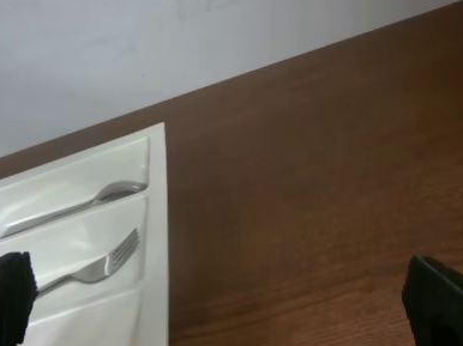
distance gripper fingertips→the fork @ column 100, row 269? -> ~28.7 cm
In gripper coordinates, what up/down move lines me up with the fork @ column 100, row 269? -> down: 18.7 cm
